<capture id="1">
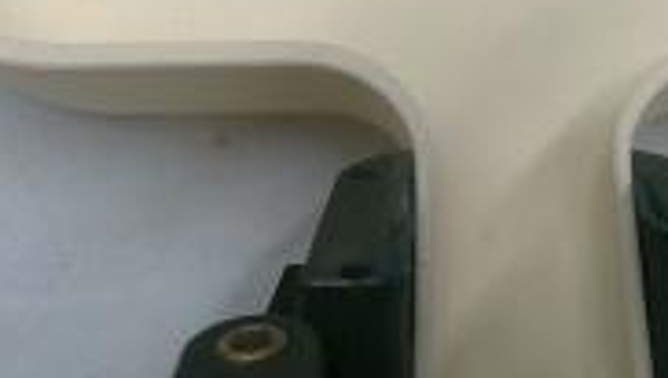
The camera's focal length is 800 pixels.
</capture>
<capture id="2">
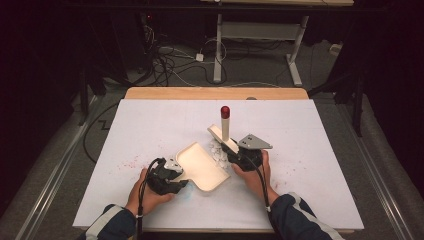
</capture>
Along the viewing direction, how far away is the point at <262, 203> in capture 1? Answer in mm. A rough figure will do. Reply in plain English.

I'd say 118 millimetres.

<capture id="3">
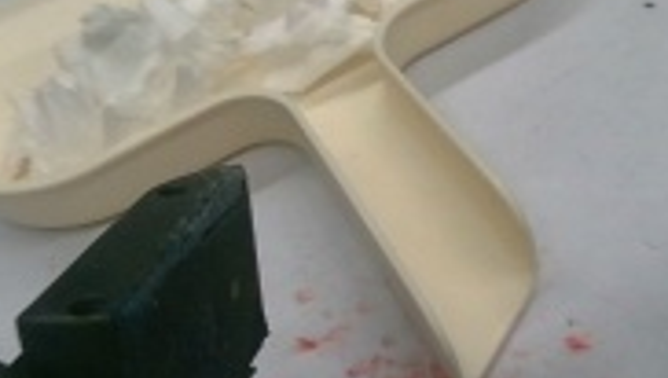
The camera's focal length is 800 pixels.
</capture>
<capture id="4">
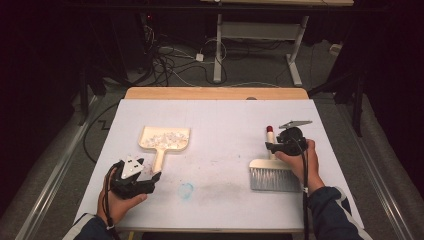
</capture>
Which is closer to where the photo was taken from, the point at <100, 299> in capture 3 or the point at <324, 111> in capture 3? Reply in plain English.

Looks like the point at <100, 299> in capture 3.

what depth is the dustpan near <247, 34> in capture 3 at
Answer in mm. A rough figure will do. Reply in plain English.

211 millimetres.

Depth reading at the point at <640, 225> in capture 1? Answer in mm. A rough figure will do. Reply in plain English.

84 millimetres or so.

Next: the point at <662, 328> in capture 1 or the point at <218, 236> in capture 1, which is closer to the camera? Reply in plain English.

The point at <662, 328> in capture 1 is nearer.

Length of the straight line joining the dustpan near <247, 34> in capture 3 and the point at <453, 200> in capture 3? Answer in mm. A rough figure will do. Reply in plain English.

Roughly 70 millimetres in a straight line.

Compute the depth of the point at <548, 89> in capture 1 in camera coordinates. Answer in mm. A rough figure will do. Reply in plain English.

Close to 105 millimetres.

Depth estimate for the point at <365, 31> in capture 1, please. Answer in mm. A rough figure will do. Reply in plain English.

Looks like 112 millimetres.

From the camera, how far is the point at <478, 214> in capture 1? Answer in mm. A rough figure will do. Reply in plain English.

100 millimetres or so.

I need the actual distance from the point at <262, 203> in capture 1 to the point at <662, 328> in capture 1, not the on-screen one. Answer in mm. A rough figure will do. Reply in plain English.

Roughly 60 millimetres.

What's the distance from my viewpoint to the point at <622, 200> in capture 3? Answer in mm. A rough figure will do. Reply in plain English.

The camera is 168 millimetres from the point at <622, 200> in capture 3.

